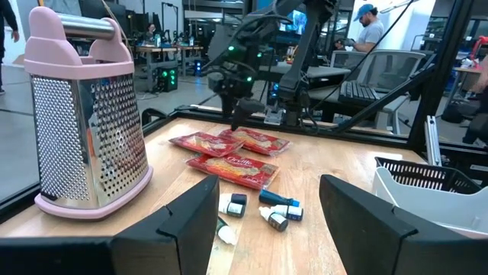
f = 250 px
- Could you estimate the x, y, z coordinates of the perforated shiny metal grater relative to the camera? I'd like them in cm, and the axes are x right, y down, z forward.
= (-19.1, 4.0, 31.1)
